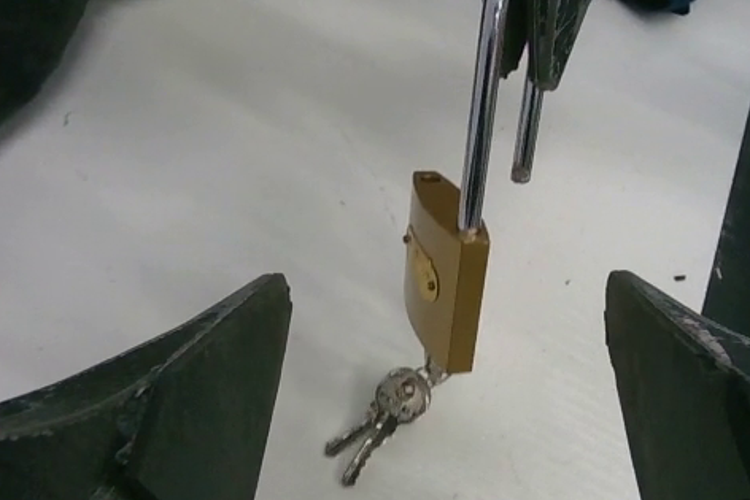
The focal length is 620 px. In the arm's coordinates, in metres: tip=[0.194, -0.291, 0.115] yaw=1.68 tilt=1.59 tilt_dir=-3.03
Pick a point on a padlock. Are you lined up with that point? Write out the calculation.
Padlock: at (448, 237)
Going straight down, the gripper lands at: (405, 441)
Offset right in the image: about 0.003 m
Offset up in the image: about 0.024 m
Image right, in the arm's axes = (cos(yaw), sin(yaw)) = (cos(1.68), sin(1.68)) = (-0.109, 0.994)
Image up, in the arm's axes = (-sin(yaw), cos(yaw)) = (-0.994, -0.109)
Move = offset right * image right + offset up * image up = 0.003 * (-0.109, 0.994) + 0.024 * (-0.994, -0.109) = (-0.024, 0.000) m
New position = tip + move = (0.194, -0.291) + (-0.024, 0.000) = (0.170, -0.291) m
Length of the move = sqrt((-0.024)^2 + 0.000^2) = 0.024 m
Lined up (within 0.02 m)? 0.024 >= 0.02, so no
